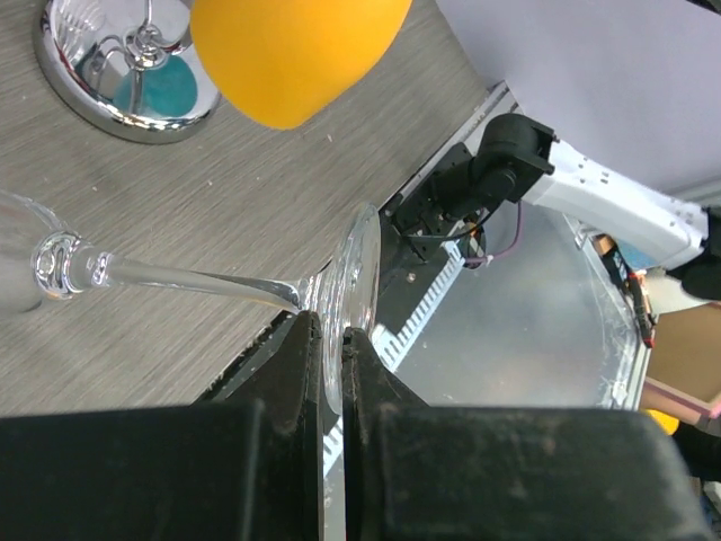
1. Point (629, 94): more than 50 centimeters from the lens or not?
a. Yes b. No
a.
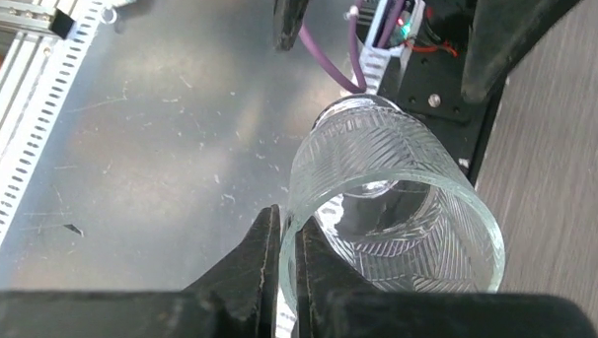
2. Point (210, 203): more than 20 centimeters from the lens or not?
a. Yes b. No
a.
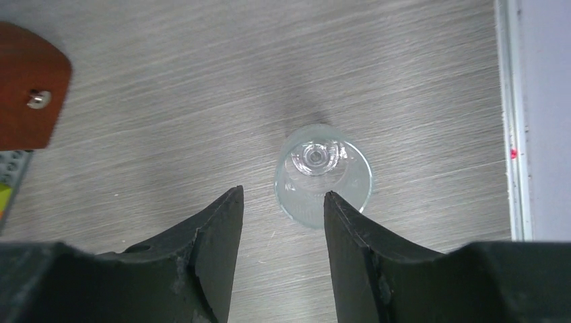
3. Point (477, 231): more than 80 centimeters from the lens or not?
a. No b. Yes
a.
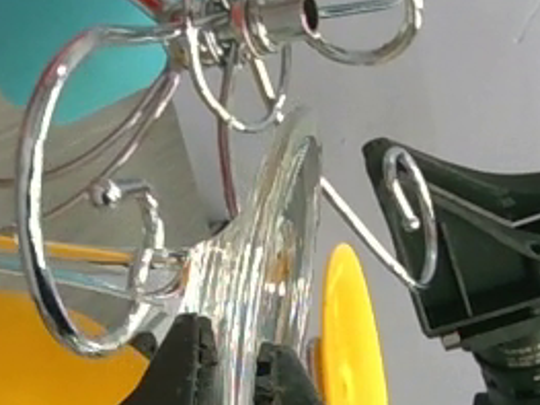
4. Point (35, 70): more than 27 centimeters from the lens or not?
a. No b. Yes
b.
